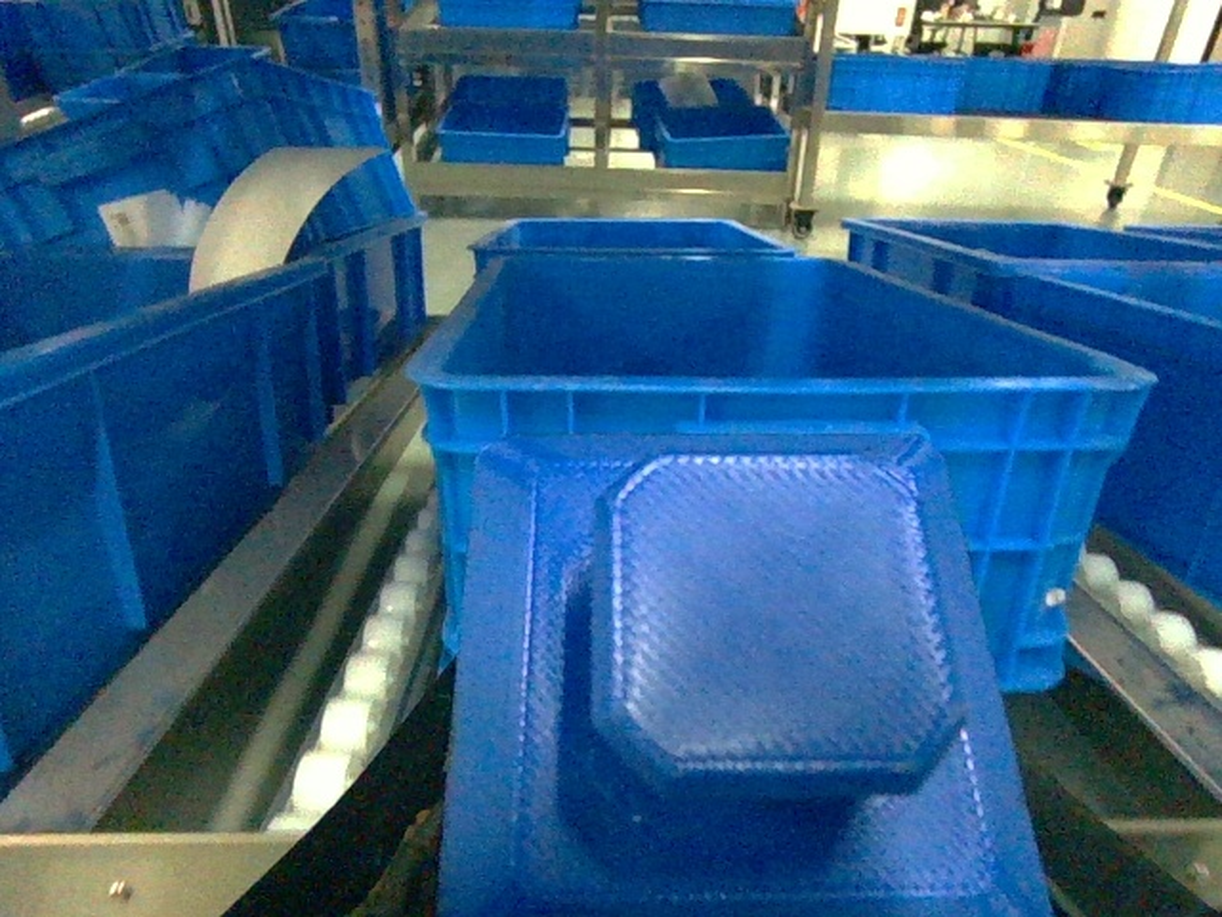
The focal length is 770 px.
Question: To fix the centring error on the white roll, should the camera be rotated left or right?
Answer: Left.

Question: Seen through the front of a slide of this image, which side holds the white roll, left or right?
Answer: Left.

